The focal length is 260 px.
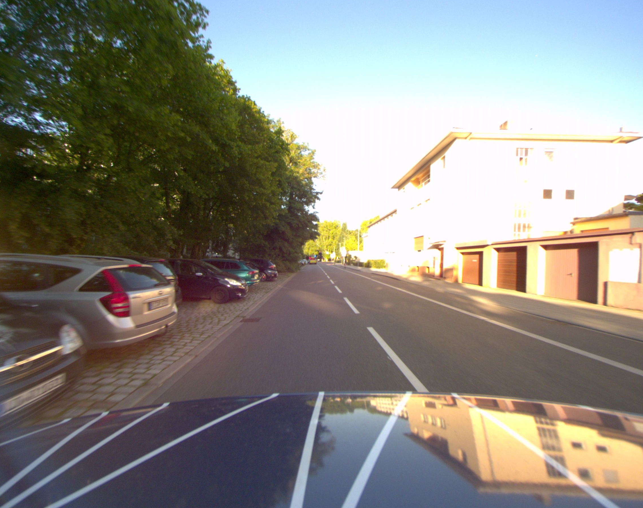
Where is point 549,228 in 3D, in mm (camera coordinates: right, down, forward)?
(16187, -1811, 18438)

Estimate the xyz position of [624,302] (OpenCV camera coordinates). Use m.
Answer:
(9.73, 1.55, 8.25)

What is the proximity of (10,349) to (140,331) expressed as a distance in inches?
63.9

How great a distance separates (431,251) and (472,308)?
1268 centimetres

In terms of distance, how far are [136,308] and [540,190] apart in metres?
24.0

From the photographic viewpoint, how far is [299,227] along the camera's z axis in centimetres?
2613

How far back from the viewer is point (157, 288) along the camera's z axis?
4553 millimetres

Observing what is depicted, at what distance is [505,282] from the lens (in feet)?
46.0

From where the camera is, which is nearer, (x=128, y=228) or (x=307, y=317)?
(x=307, y=317)

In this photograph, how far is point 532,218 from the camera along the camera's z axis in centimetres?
1857

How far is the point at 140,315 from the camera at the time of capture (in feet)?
12.6

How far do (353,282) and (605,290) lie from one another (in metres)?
12.7

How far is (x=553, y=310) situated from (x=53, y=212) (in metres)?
15.2

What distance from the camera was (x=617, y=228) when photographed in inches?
620

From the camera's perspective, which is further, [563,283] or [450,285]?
[450,285]

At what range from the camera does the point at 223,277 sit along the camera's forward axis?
9217mm

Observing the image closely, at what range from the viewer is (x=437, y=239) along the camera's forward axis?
20917 millimetres

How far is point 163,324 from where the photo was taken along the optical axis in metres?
4.38

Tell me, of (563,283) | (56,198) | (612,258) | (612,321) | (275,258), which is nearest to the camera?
(56,198)

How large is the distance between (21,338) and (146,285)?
198cm

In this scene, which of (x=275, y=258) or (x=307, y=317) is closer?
(x=307, y=317)

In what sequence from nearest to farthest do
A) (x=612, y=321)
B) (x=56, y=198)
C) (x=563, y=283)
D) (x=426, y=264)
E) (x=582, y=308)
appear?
1. (x=56, y=198)
2. (x=612, y=321)
3. (x=582, y=308)
4. (x=563, y=283)
5. (x=426, y=264)

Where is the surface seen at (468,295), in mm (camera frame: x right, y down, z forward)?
(7610, 2175, 13306)
